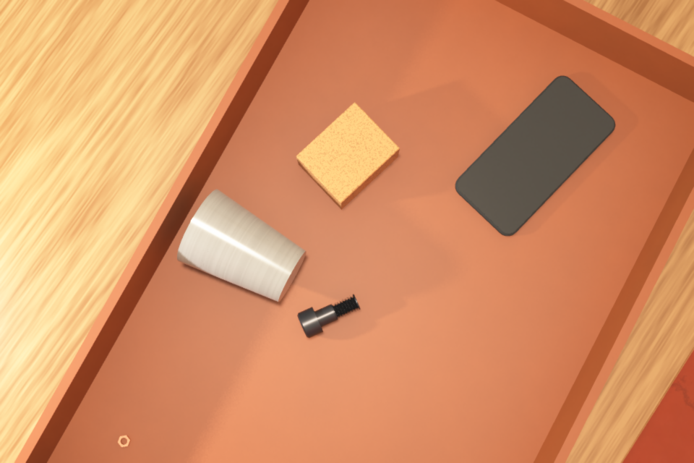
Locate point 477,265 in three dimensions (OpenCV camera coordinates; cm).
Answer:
(12.0, 3.1, 90.6)

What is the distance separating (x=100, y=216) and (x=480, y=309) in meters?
0.362

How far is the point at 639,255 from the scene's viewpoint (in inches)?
35.58

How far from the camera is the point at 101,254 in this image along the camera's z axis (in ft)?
2.995

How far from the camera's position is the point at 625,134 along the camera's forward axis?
0.920m

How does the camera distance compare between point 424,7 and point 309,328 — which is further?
point 424,7

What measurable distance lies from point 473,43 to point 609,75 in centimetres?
13.1

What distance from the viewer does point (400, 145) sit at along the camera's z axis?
3.021 feet

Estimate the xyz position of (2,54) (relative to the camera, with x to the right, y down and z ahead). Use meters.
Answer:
(-0.327, -0.168, 0.937)

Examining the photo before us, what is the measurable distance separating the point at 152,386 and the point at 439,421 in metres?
0.261

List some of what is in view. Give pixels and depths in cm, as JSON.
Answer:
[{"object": "box", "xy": [348, 155], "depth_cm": 87.8}, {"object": "phone", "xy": [535, 155], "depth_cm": 91.0}]

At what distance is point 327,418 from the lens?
89.0 centimetres

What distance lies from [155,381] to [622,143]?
48.4 centimetres

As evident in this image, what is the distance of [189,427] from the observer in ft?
2.919

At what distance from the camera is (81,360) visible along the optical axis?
826 mm

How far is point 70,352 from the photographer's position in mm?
902
